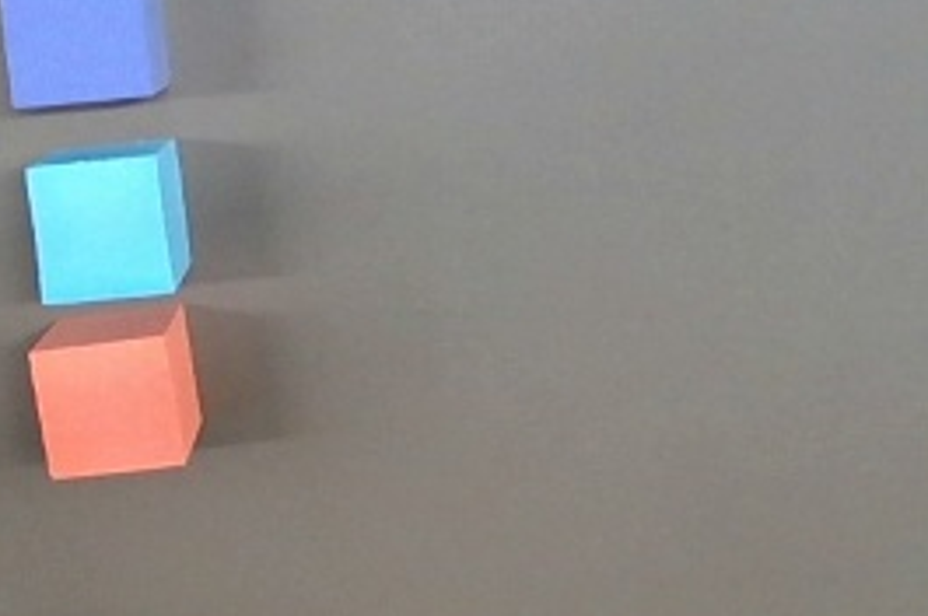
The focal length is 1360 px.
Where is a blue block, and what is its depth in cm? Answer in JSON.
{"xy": [89, 40], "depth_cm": 57.3}
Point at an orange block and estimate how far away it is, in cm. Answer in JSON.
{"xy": [110, 372], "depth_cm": 60.1}
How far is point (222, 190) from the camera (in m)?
0.645
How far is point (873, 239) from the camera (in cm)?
63.3
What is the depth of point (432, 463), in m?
0.665
